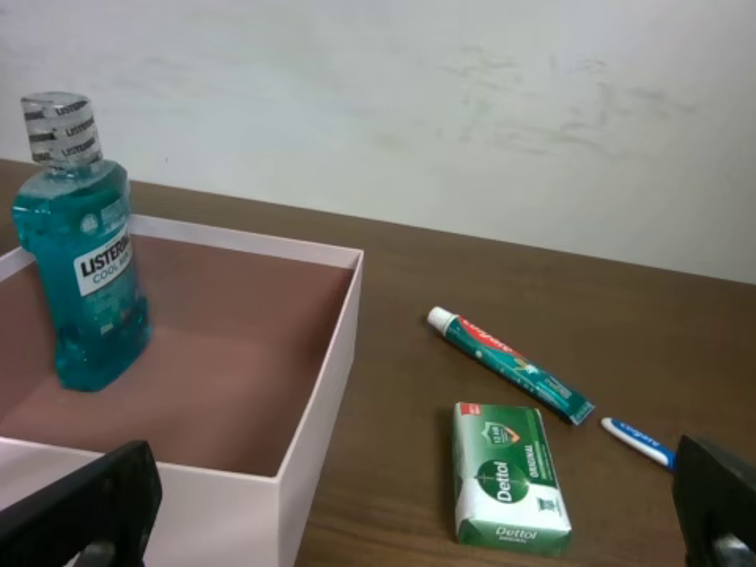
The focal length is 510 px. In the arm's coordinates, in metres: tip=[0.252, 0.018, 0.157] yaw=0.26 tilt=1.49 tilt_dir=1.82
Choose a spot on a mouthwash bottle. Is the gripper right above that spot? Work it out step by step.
Mouthwash bottle: pixel (70, 207)
Going straight down, the gripper lands: below the image
Error right in the image ≈ -0.173 m
Error up in the image ≈ 0.184 m
Image right, in the arm's axes = (cos(yaw), sin(yaw)) = (cos(0.26), sin(0.26)) = (0.966, 0.257)
Image up, in the arm's axes = (-sin(yaw), cos(yaw)) = (-0.257, 0.966)
Move = error right · image right + error up · image up = -0.173 · (0.966, 0.257) + 0.184 · (-0.257, 0.966) = (-0.214, 0.133) m
Target = tip + move = (0.252, 0.018) + (-0.214, 0.133) = (0.038, 0.151) m
Length of the move = √((-0.214)² + 0.133²) = 0.252 m
Lined up (within 0.02 m)? 0.252 ≥ 0.02, so no
